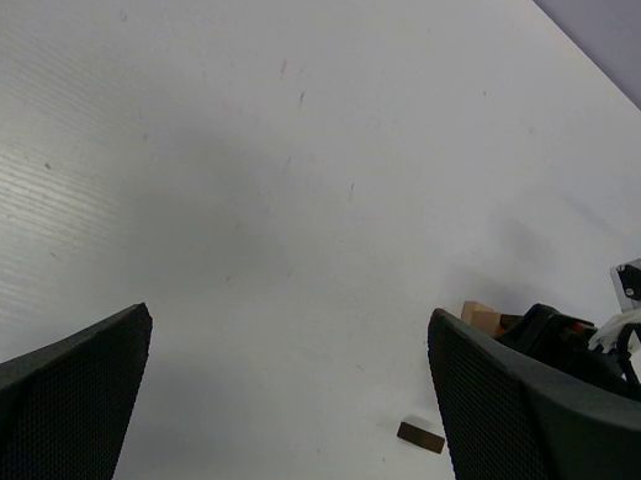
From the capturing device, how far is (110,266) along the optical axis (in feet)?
1.036

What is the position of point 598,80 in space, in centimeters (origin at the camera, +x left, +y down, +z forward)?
(-35.8, -20.5, 63.4)

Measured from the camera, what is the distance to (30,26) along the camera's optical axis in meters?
0.299

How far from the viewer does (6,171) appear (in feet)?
0.944

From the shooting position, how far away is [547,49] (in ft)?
1.902

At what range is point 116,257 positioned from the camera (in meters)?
0.318

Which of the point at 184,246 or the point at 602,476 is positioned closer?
the point at 602,476

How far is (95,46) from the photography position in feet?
1.045

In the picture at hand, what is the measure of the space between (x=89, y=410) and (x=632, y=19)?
67.7cm

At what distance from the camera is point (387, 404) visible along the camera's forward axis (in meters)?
0.432

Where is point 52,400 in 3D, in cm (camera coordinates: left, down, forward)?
(5.2, 3.1, 9.0)

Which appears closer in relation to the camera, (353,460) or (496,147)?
(353,460)

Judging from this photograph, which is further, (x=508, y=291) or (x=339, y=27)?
(x=508, y=291)

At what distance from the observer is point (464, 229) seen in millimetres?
493

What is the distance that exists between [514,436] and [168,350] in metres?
0.288

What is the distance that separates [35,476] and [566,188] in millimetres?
622

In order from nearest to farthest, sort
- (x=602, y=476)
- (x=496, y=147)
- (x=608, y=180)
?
(x=602, y=476) < (x=496, y=147) < (x=608, y=180)

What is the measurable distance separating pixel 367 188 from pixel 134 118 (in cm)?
20.1

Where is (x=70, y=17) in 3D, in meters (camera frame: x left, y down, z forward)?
(0.163, -0.145, 0.312)

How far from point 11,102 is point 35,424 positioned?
0.275m

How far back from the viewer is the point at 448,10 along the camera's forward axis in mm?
495

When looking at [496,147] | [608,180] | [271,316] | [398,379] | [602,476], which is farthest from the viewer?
[608,180]

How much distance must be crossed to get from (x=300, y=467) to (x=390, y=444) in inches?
3.68
